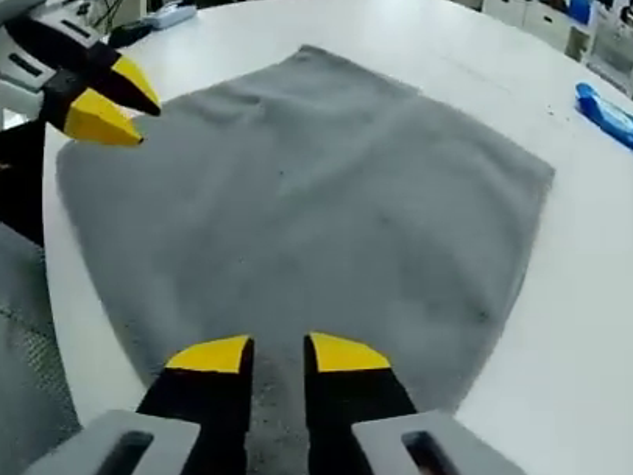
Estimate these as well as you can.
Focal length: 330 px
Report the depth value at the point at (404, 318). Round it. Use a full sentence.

The point at (404, 318) lies at roughly 18 cm from the camera.

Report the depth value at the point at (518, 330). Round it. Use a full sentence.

The point at (518, 330) lies at roughly 18 cm from the camera.

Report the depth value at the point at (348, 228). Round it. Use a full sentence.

The point at (348, 228) lies at roughly 21 cm from the camera.

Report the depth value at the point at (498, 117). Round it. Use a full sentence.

The point at (498, 117) lies at roughly 34 cm from the camera.

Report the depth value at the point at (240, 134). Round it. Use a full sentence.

The point at (240, 134) lies at roughly 26 cm from the camera.

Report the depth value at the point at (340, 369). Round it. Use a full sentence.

The point at (340, 369) lies at roughly 9 cm from the camera.

